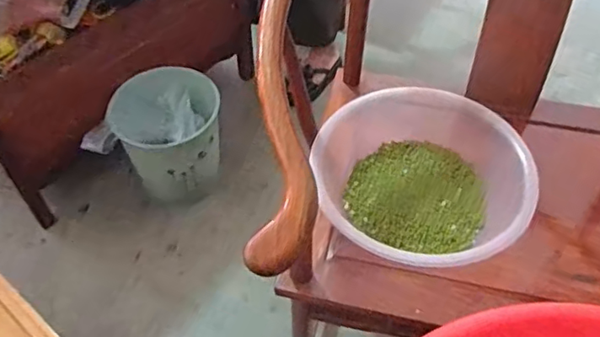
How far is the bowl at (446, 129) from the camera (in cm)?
82.1
